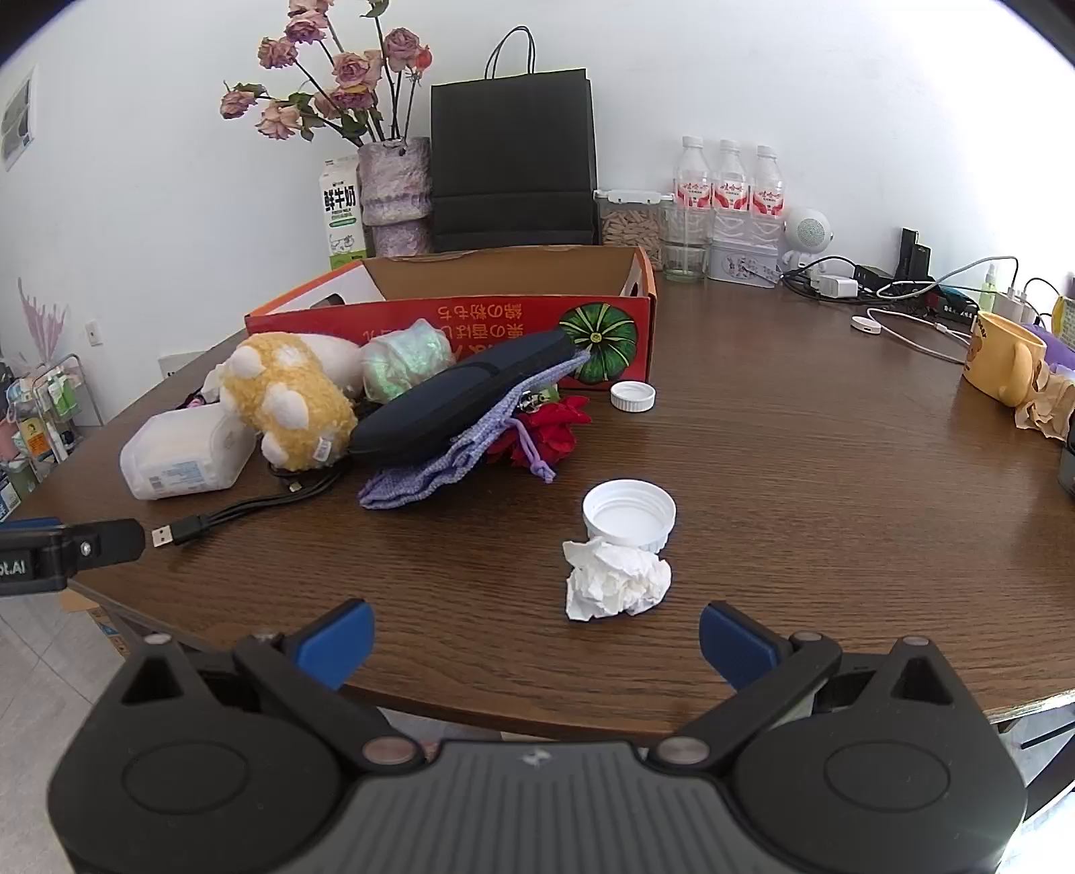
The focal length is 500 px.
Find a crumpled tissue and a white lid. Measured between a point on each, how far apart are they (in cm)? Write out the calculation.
Crumpled tissue: pixel (615, 578), depth ≈ 18.3 cm
White lid: pixel (629, 513), depth ≈ 22.1 cm
Offset in the image plane ≈ 2.5 cm
Depth offset = 22.1 − 18.3 = 3.8 cm
Total distance = √(offset in the image plane² + depth offset²) = √(2.5² + 3.8²) = 4.5 cm
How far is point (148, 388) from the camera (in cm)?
119.0
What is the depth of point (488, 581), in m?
0.210
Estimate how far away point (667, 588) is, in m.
0.191
